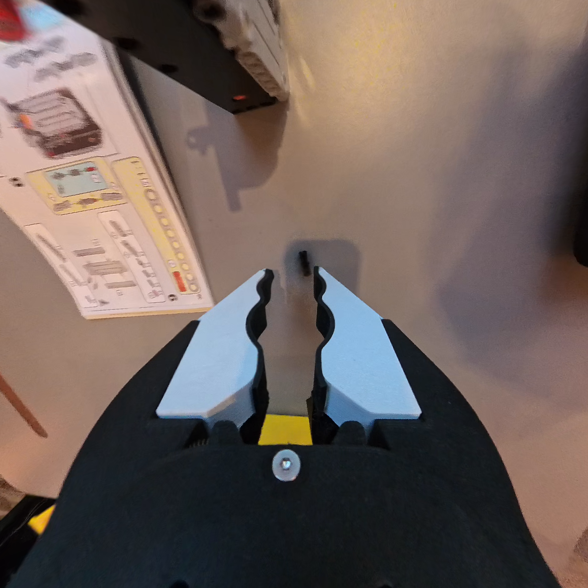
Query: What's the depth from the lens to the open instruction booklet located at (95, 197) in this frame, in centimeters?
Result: 16 cm
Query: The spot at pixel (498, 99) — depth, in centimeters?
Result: 11 cm
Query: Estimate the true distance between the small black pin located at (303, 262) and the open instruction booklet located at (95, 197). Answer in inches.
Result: 5 in
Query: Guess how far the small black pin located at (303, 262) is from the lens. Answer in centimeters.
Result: 16 cm
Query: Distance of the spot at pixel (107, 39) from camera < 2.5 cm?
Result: no
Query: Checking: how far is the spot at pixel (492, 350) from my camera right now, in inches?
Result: 6 in
